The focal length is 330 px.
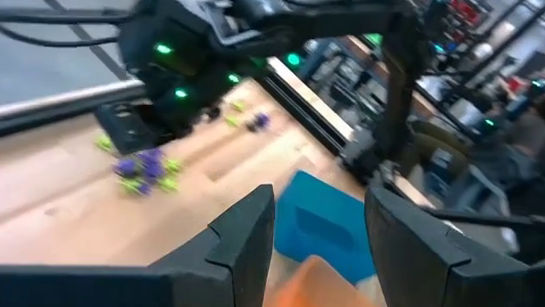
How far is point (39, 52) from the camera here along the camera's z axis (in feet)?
5.52

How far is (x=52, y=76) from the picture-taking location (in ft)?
5.36

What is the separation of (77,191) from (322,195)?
1.179 ft

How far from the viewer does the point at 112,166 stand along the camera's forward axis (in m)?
0.45

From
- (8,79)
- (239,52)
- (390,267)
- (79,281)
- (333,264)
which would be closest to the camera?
(79,281)

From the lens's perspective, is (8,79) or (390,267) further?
(8,79)

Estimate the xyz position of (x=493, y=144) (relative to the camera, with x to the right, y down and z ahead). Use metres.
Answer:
(1.210, -0.050, 1.738)

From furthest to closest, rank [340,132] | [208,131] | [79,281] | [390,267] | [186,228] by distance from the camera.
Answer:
[340,132]
[208,131]
[186,228]
[390,267]
[79,281]

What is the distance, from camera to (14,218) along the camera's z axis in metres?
0.35

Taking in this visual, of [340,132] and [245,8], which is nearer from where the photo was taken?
[245,8]

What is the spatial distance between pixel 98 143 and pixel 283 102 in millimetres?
450

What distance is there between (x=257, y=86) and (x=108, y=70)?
4.621 ft

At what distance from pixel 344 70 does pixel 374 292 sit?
2.65 metres

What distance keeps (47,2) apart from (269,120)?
1.98m

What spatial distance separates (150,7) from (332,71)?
2.77 metres

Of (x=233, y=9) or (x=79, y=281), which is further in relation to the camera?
(x=233, y=9)

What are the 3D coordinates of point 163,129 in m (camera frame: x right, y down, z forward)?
(-0.124, -0.027, 0.390)

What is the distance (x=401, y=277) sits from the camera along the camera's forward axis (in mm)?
78

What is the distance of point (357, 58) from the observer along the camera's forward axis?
67.59 inches

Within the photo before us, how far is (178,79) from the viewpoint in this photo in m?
0.37

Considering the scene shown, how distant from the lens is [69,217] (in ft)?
1.24

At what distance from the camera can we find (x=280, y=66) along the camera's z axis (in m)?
0.92

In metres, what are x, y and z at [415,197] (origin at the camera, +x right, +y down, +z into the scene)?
(0.369, 0.114, 0.840)
